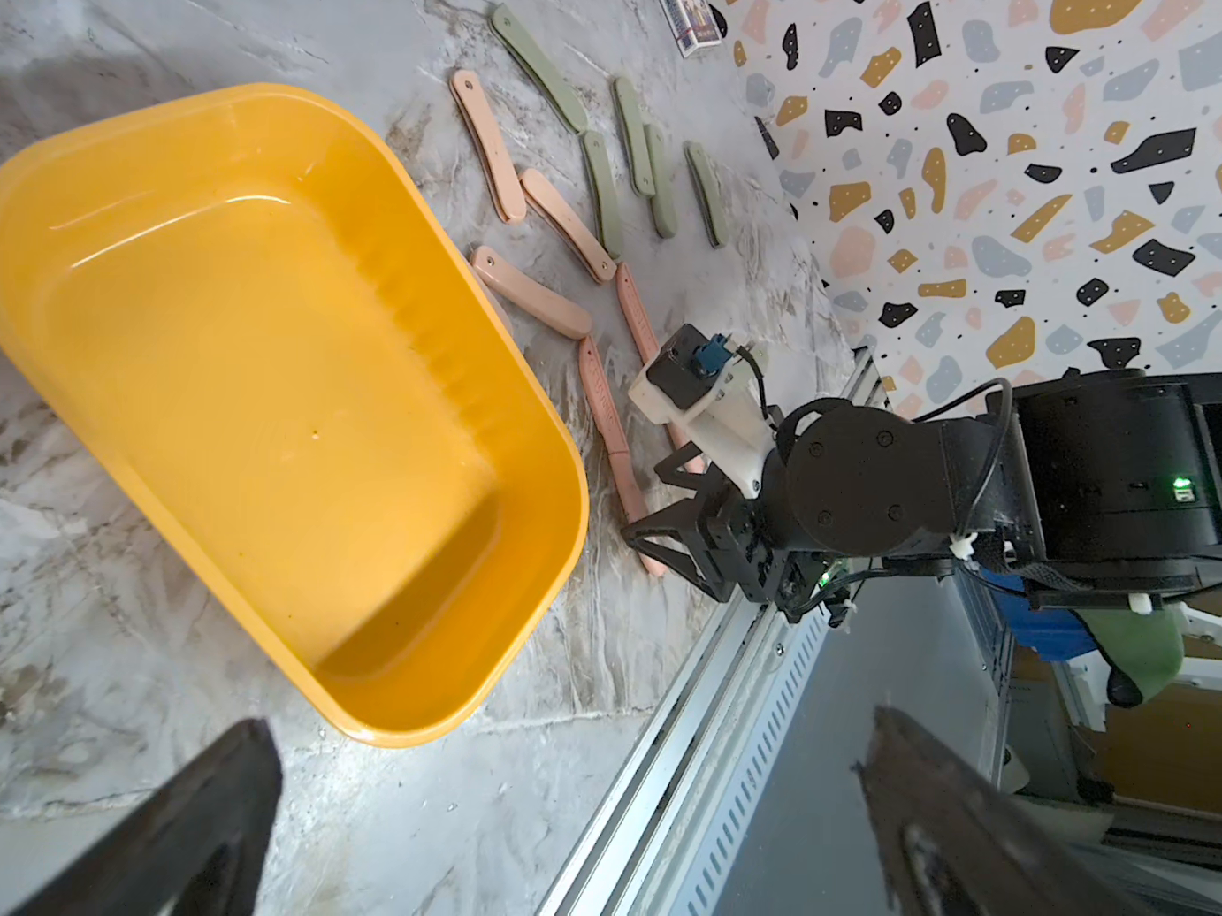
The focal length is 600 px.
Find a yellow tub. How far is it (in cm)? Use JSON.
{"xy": [224, 287], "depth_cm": 27.0}
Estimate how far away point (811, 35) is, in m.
0.67
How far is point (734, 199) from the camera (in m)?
0.62
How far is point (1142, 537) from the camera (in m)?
0.23
